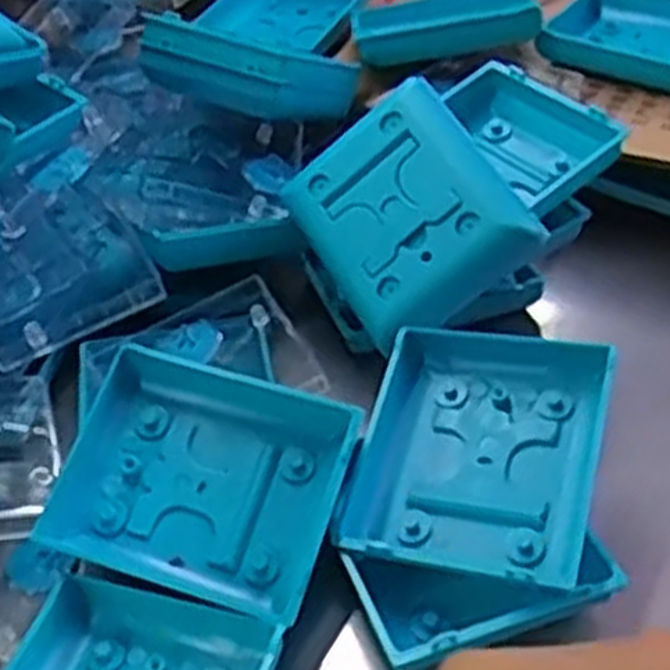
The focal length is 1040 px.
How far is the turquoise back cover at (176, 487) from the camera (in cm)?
43.6
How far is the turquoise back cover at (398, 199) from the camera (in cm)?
49.2
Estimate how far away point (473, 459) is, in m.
0.424
